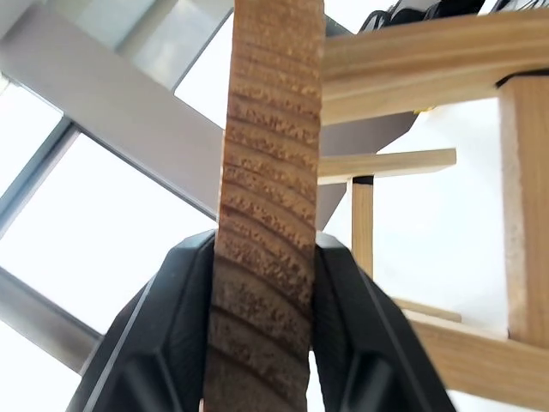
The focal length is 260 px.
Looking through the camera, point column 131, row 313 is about 6.1cm away.
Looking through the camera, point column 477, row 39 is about 9.2cm away.
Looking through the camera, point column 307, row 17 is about 8.8cm away.
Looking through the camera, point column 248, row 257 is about 7.5cm away.
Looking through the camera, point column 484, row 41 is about 9.2cm away.
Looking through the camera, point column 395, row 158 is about 19.5cm away.
